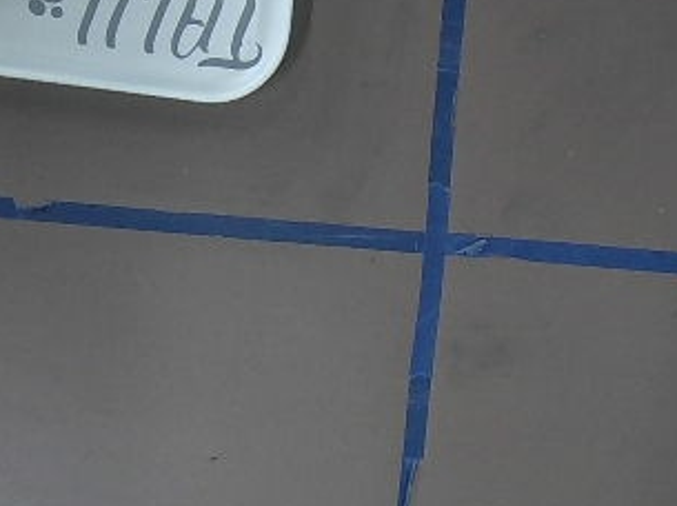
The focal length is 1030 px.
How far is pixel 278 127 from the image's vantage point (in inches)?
18.36

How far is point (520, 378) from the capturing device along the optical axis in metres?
0.473

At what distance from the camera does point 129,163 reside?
1.544 ft

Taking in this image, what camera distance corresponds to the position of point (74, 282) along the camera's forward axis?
18.76 inches

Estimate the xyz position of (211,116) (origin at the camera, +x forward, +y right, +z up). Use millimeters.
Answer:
(467, -56, 61)

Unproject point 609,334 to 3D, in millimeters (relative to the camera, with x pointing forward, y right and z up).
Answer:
(469, 126, -38)

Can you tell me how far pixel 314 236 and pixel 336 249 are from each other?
12 mm

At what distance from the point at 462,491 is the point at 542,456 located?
41mm

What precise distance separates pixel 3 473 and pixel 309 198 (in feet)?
0.634

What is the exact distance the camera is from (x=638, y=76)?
17.97 inches

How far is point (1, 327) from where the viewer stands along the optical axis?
479 mm

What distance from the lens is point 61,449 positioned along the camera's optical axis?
1.588ft

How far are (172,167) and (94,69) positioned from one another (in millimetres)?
54

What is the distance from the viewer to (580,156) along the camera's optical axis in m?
0.461

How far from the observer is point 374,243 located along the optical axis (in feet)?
1.542

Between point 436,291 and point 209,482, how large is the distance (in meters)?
0.140

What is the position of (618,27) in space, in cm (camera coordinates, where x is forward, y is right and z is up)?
(45.5, 12.5, 10.0)

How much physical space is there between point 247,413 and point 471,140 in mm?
163
